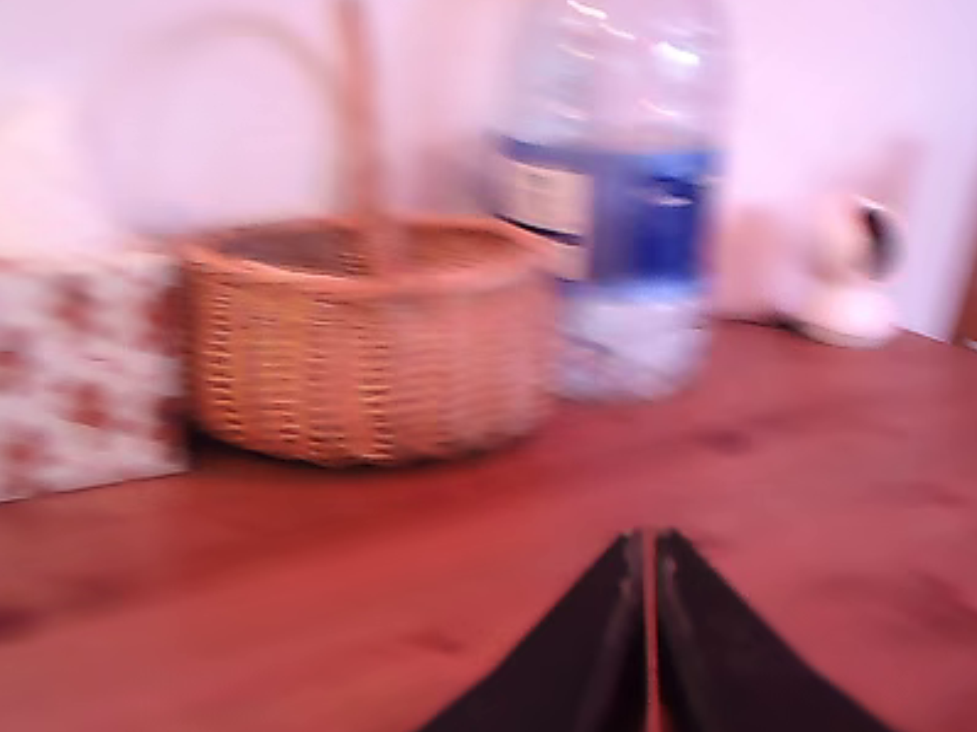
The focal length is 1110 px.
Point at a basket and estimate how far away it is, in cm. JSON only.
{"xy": [362, 337], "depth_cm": 60.5}
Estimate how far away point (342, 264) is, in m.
0.741
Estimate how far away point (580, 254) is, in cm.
73.3
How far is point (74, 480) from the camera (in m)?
0.614
